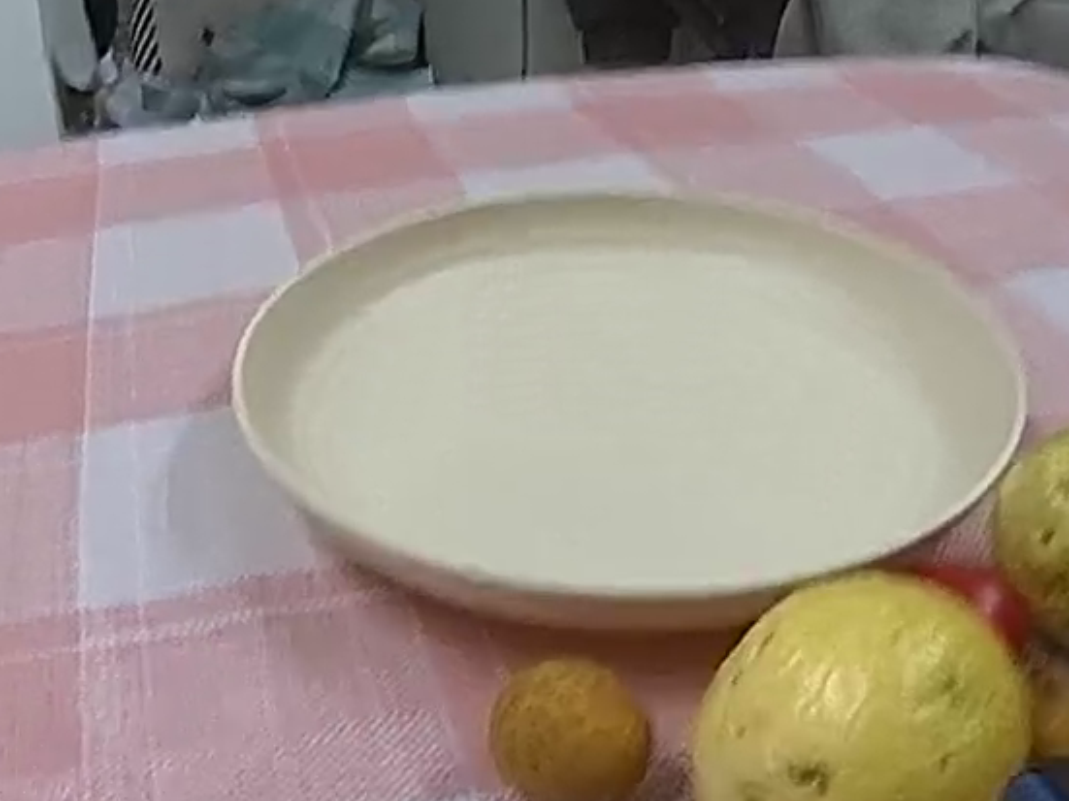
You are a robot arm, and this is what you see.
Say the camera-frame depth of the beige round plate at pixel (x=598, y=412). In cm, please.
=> about 31.0 cm
